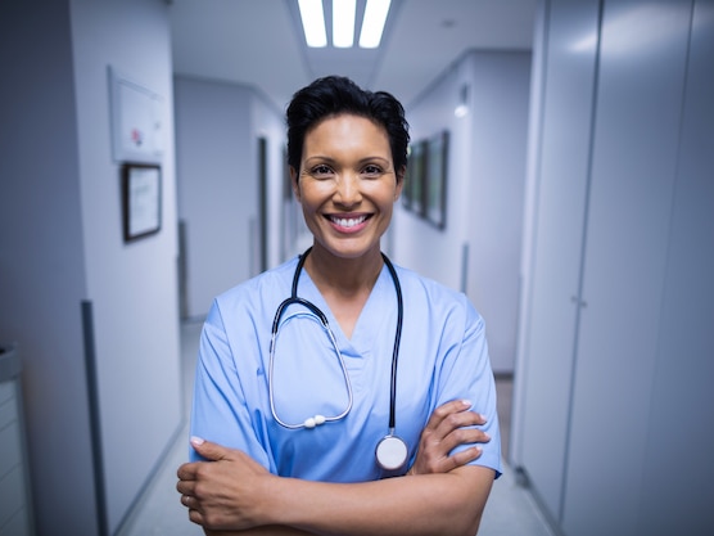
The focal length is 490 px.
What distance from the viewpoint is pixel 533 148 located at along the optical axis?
2.10 m

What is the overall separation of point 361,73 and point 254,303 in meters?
3.63

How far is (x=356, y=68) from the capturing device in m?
3.84

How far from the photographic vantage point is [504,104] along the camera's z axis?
3.26 metres

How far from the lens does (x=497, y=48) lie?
3172 mm

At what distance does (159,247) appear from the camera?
229 centimetres

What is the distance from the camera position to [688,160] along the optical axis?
3.73 ft

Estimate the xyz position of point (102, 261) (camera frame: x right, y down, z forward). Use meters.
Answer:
(-0.88, -0.02, 1.71)

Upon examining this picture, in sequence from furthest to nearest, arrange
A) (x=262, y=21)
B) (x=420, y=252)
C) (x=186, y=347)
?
(x=420, y=252) → (x=186, y=347) → (x=262, y=21)

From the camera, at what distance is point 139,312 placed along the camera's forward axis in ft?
6.70

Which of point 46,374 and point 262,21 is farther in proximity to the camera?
point 262,21

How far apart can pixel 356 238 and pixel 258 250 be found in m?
4.31

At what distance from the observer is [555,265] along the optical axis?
190cm

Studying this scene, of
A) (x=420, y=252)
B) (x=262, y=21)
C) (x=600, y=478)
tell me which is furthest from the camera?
(x=420, y=252)

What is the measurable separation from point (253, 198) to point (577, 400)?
362cm

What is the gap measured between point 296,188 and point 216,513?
1.92 feet

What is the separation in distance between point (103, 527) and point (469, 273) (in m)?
2.52

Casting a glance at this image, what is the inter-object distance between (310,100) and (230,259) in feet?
12.7

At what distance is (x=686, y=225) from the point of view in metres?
1.14

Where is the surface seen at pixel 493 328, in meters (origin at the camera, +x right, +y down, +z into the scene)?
(0.98, 0.43, 3.49)

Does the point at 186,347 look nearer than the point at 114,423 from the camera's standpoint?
No

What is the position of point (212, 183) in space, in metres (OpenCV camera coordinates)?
(-1.31, -0.77, 4.46)

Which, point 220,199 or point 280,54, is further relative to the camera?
point 220,199
